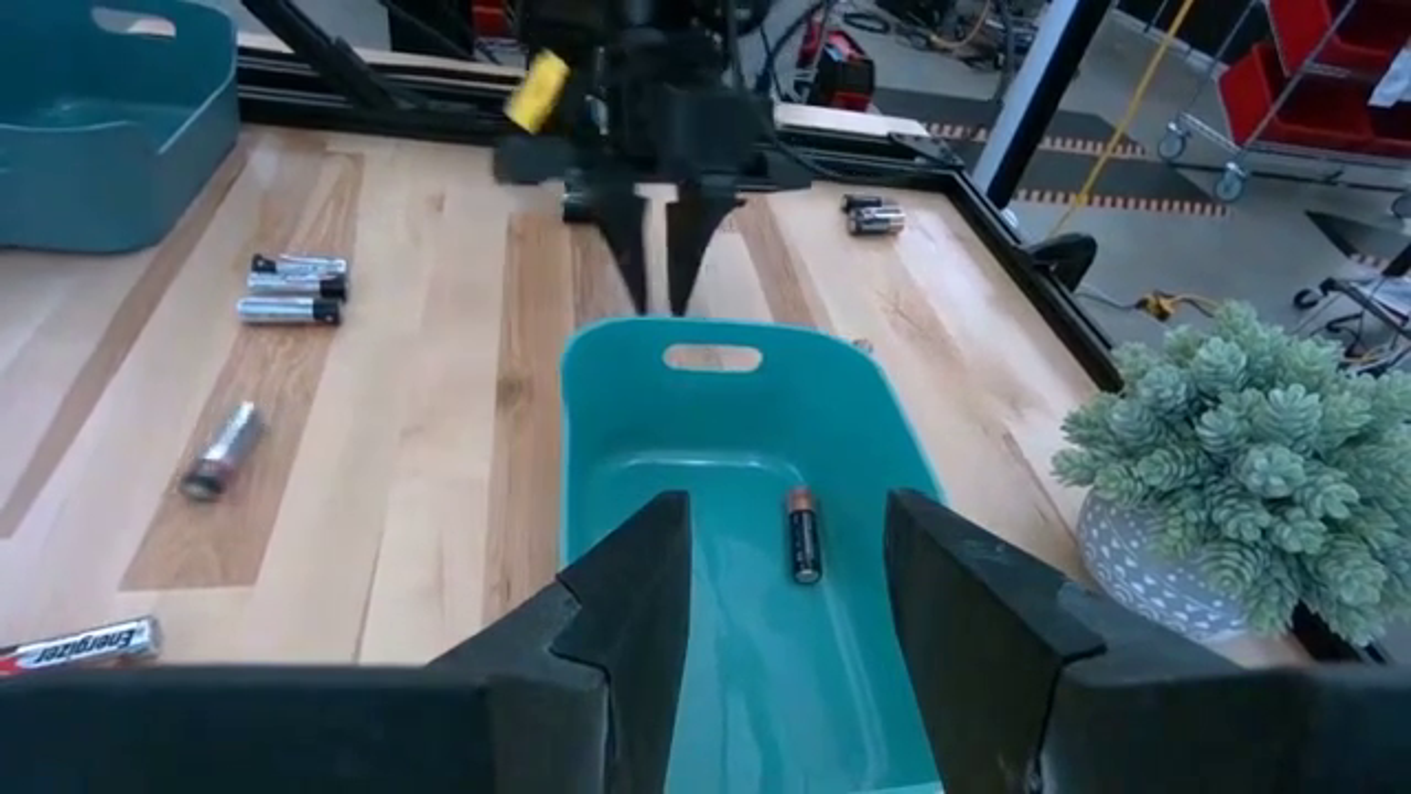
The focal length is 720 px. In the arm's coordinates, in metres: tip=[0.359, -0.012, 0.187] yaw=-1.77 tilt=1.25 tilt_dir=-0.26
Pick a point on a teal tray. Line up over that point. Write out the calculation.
Teal tray: pixel (796, 715)
Where the gripper would land: below the picture
Offset right in the picture ≈ 0.057 m
Offset up in the picture ≈ 0.067 m
Picture right, in the arm's axes = (cos(yaw), sin(yaw)) = (cos(-1.77), sin(-1.77)) = (-0.198, -0.980)
Picture up, in the arm's axes = (-sin(yaw), cos(yaw)) = (0.980, -0.198)
Move = offset right × picture right + offset up × picture up = 0.057 × (-0.198, -0.980) + 0.067 × (0.980, -0.198) = (0.054, -0.069) m
Target = tip + move = (0.359, -0.012) + (0.054, -0.069) = (0.413, -0.081) m
Length of the move = √(0.054² + (-0.069)²) = 0.088 m
Lined up before moving (within 0.02 m)? 0.088 ≥ 0.02, so no
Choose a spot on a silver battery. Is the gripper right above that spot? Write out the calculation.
Silver battery: pixel (261, 309)
Where the gripper would land: below the picture
Offset right in the picture ≈ -0.230 m
Offset up in the picture ≈ 0.253 m
Picture right, in the arm's axes = (cos(yaw), sin(yaw)) = (cos(-1.77), sin(-1.77)) = (-0.198, -0.980)
Picture up, in the arm's axes = (-sin(yaw), cos(yaw)) = (0.980, -0.198)
Move = offset right × picture right + offset up × picture up = -0.230 × (-0.198, -0.980) + 0.253 × (0.980, -0.198) = (0.293, 0.175) m
Target = tip + move = (0.359, -0.012) + (0.293, 0.175) = (0.652, 0.163) m
Length of the move = √(0.293² + 0.175²) = 0.341 m
Lined up (within 0.02 m)? 0.341 ≥ 0.02, so no
